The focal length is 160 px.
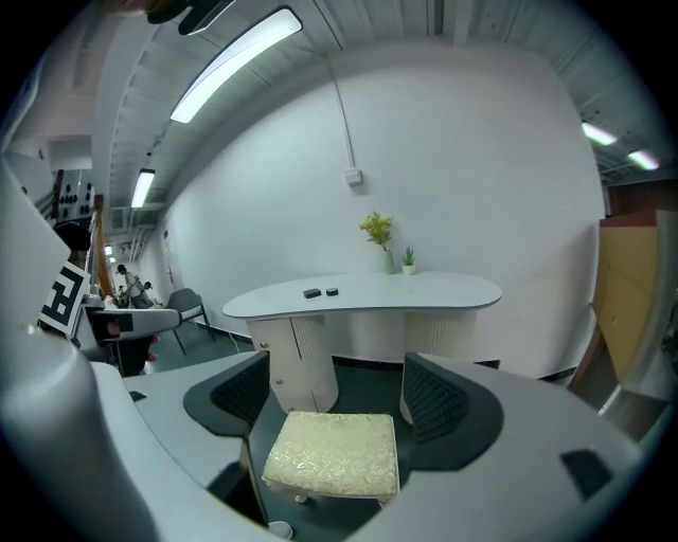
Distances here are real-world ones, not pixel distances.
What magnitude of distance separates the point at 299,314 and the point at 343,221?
2.089 ft

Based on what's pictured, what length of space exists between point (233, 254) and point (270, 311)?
118.4 centimetres

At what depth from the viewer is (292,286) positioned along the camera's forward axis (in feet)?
2.904

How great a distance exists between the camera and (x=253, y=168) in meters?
1.097

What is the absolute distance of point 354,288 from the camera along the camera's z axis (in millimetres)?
670

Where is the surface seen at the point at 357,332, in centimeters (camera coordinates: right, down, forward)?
(15.2, 41.4, 107.8)

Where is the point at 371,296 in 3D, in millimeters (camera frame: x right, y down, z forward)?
(122, 80, 541)

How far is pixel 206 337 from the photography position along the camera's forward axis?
1.827 meters

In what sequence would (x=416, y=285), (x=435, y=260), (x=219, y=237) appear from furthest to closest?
(x=219, y=237), (x=435, y=260), (x=416, y=285)

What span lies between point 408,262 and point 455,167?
0.579 meters

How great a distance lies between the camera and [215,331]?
75.52 inches

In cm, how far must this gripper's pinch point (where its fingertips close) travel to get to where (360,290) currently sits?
53.6

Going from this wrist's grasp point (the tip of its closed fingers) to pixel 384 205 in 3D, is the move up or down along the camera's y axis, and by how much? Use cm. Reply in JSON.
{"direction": "up", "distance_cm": 43.0}

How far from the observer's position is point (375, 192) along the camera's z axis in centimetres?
82.7

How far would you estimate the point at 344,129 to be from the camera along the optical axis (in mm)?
791

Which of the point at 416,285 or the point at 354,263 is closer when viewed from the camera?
the point at 416,285

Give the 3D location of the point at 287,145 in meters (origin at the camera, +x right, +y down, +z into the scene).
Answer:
(-0.346, -0.926, 0.947)

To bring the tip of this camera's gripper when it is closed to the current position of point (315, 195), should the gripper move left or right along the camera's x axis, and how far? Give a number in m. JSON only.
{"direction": "left", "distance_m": 0.125}

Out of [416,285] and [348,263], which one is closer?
[416,285]

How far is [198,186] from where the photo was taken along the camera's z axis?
146.1 cm

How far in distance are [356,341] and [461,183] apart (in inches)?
46.30

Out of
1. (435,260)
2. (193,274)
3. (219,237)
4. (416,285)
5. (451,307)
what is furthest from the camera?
(193,274)

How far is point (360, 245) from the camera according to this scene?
36.50 inches

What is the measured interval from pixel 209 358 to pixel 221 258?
112.6 cm

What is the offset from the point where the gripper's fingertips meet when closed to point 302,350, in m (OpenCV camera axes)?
(-0.138, 0.284, 0.548)

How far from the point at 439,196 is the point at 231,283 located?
187.6 centimetres

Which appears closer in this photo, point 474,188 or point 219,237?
point 474,188
